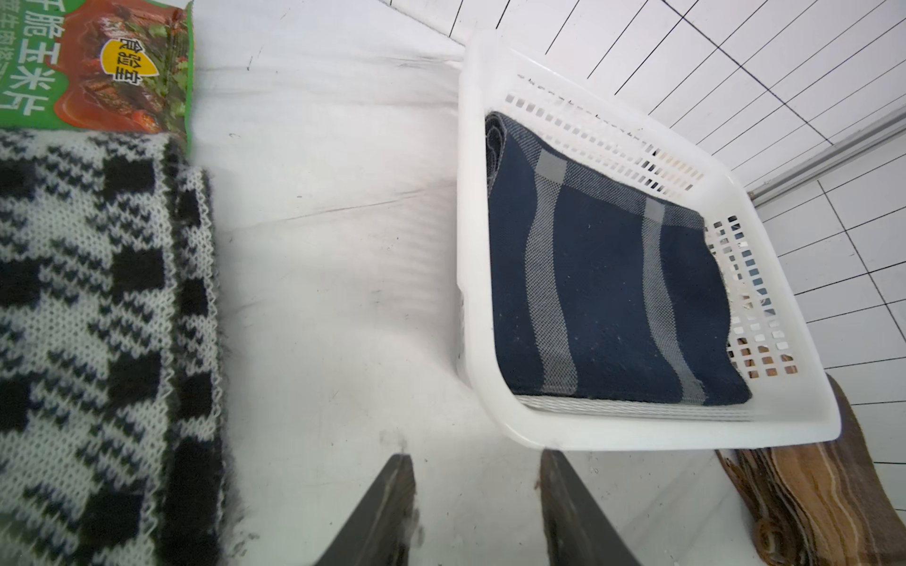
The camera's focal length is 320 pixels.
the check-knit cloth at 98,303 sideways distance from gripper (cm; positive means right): -15
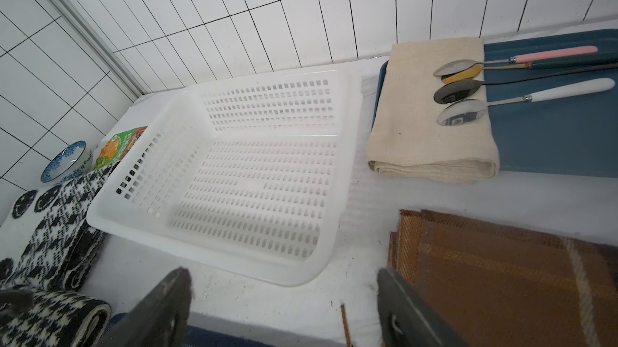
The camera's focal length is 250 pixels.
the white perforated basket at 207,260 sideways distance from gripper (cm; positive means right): -8
